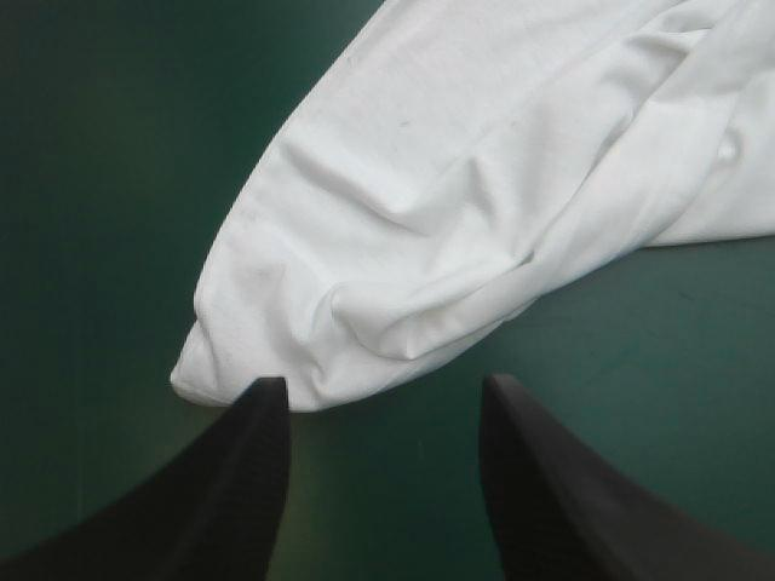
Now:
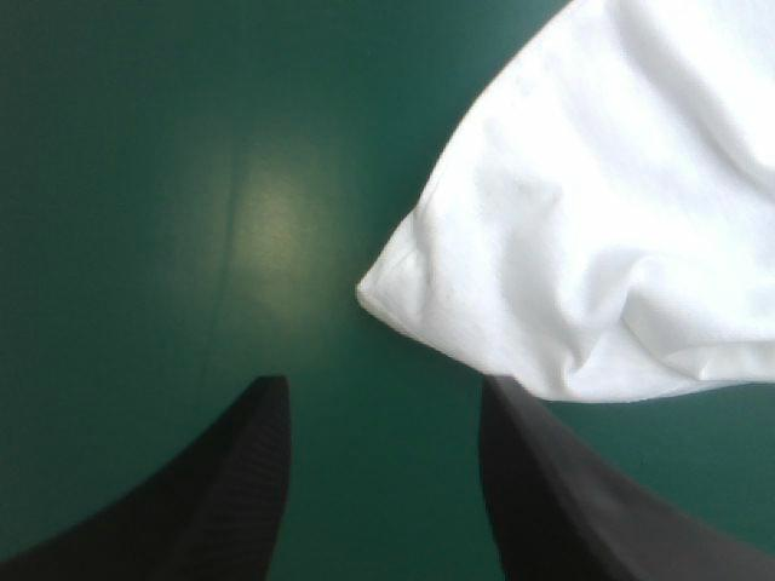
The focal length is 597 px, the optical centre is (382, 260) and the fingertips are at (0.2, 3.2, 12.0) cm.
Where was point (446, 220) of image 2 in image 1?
[214, 308]
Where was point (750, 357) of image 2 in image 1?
[432, 330]
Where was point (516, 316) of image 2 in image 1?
[283, 360]
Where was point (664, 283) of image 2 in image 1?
[351, 297]
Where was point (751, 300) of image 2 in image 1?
[411, 291]
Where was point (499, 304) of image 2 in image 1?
[272, 357]
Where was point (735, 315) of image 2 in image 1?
[397, 302]
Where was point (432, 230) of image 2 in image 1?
[206, 318]
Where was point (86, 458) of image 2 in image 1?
out of view
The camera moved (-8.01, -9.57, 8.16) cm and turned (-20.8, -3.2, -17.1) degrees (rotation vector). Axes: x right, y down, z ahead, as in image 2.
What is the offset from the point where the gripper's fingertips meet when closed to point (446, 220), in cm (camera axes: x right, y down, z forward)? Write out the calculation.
In image 1: (214, 308)
Lens distortion: small
Without the rotation = (214, 308) rotated by (20.8, 3.2, 17.1) degrees = (268, 41)
Parallax in y = 41 − 220 = -179 px
Pixels from centre = 41 − 260 = -219 px
Depth = (focal length × move down − pixels from centre × move ahead) ÷ parallax = (597 × (-9.57) − (-219) × 8.16) ÷ (-179) = (-5713.29 − (-1787.04)) ÷ (-179) = -3926.25 ÷ (-179) = 21.9 cm
Right of the camera = (x − centre x) × depth ÷ focal length = (446 − 382) × 21.9 ÷ 597 = 2.3 cm
Down from the camera = (y − centre y) × depth ÷ focal length = (220 − 260) × 21.9 ÷ 597 = -1.5 cm
From the fingertips = (right, down, depth) − fingertips = (2.3, -1.5, 21.9) − (0.2, 3.2, 12.0) = (2.1, -4.7, 9.9) cm
Between the fingers? no
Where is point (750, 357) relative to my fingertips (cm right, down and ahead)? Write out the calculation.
In image 1: (432, 330)
Lens distortion: small
Without the rotation = (432, 330) rotated by (20.8, 3.2, 17.1) degrees = (476, 130)
Parallax in x = 476 − 750 = -274 px
Pixels from centre = 476 − 382 = 94 px
Depth = (focal length × move right − pixels from centre × move ahead) ÷ parallax = (597 × (-8.01) − 94 × 8.16) ÷ (-274) = (-4781.97 − 767.04) ÷ (-274) = -5549.01 ÷ (-274) = 20.3 cm
Right of the camera ≈ 12.3 cm
Down from the camera ≈ 3.3 cm
From the fingertips = (right, down, depth) − fingertips = (12.3, 3.3, 20.3) − (0.2, 3.2, 12.0) = (12.1, 0.1, 8.3) cm
Between the fingers? no
